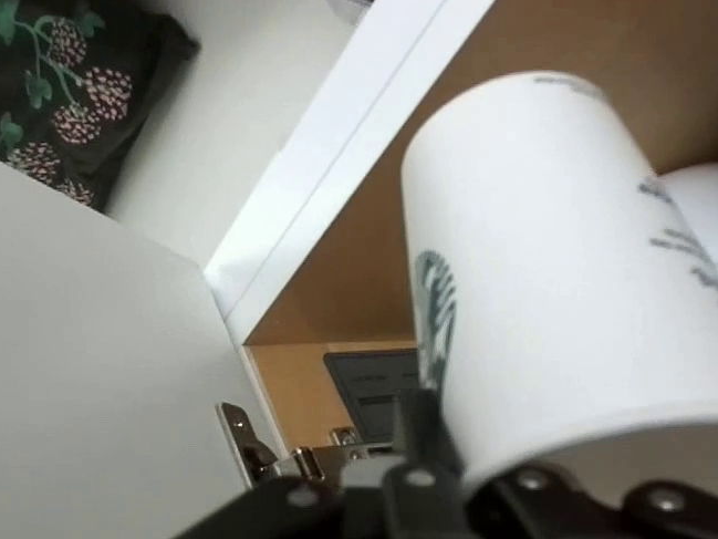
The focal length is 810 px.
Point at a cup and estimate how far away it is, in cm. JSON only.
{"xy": [586, 284], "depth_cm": 14.0}
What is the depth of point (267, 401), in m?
0.385
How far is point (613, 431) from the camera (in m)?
0.124
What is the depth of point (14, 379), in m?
0.247
